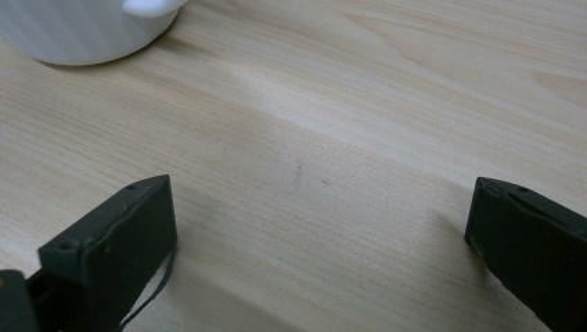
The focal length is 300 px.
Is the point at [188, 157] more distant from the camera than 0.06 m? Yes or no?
yes
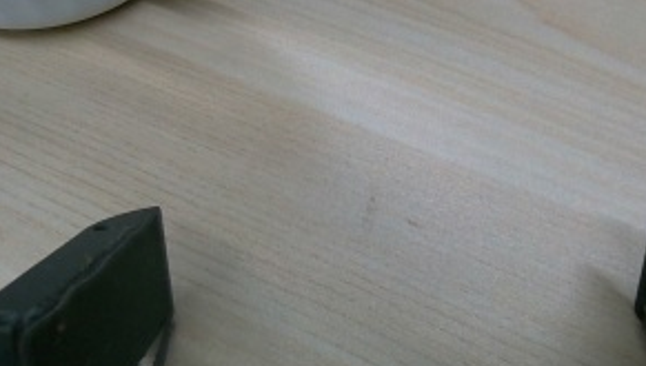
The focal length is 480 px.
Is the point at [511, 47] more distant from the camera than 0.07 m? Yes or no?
yes
